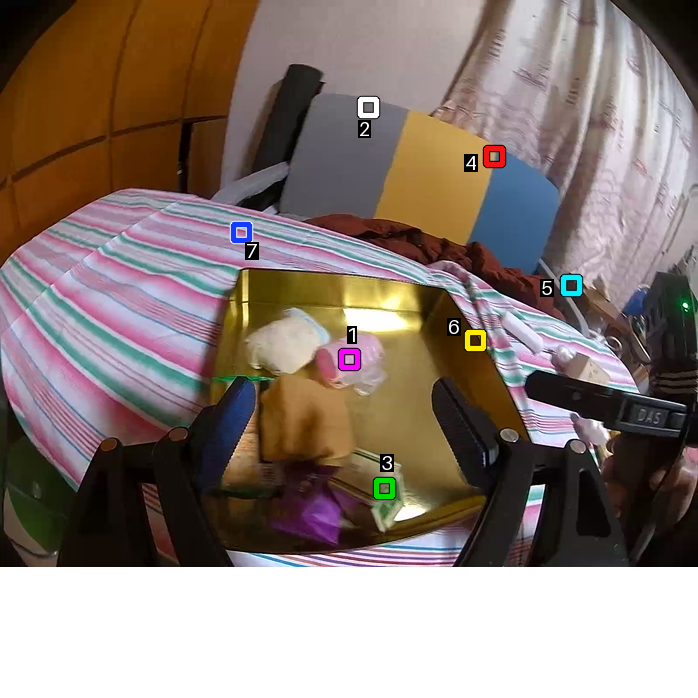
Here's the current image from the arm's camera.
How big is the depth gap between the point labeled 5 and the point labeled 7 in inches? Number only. 16.5
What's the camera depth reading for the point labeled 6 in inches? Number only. 11.2
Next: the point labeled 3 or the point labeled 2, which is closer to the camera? point labeled 3
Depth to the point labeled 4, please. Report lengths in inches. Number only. 31.7
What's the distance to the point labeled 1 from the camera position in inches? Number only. 9.6
